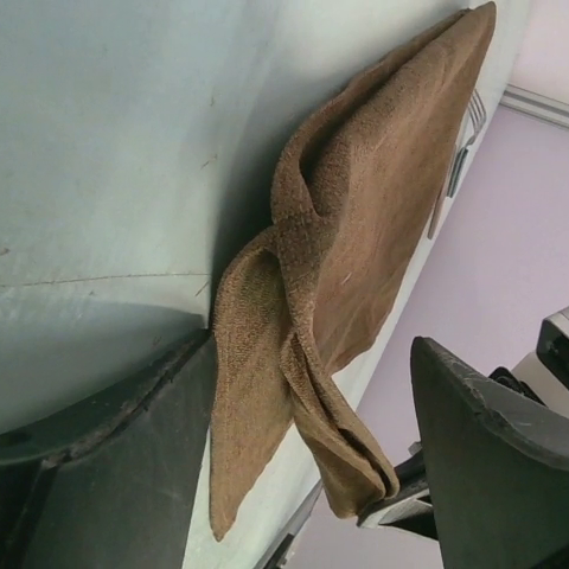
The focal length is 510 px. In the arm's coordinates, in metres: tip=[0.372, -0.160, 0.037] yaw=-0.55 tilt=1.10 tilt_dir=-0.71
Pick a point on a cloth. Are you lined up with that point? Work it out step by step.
Cloth: at (313, 279)
Spot straight below the gripper: (248, 318)
Offset right in the picture ≈ 0.009 m
Offset up in the picture ≈ 0.022 m
Picture right, in the arm's axes = (cos(yaw), sin(yaw)) = (cos(-0.55), sin(-0.55)) = (0.853, -0.523)
Picture up, in the arm's axes = (-sin(yaw), cos(yaw)) = (0.523, 0.853)
Move = offset right × picture right + offset up × picture up = 0.009 × (0.853, -0.523) + 0.022 × (0.523, 0.853) = (0.019, 0.014) m
Target = tip + move = (0.372, -0.160) + (0.019, 0.014) = (0.391, -0.146) m
Length of the move = √(0.019² + 0.014²) = 0.024 m
Lined up (within 0.02 m)? 0.024 ≥ 0.02, so no
